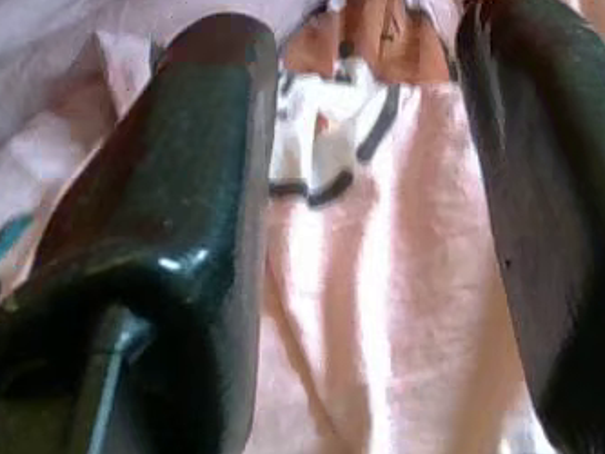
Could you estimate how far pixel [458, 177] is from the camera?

Its depth is about 39.9 cm.

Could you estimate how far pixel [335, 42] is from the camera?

Its depth is about 51.3 cm.

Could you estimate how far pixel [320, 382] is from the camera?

Its depth is about 36.5 cm.

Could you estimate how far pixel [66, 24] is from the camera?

Its depth is about 48.8 cm.

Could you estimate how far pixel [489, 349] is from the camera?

Its depth is about 35.6 cm.

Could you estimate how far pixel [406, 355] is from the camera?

Its depth is about 36.6 cm.

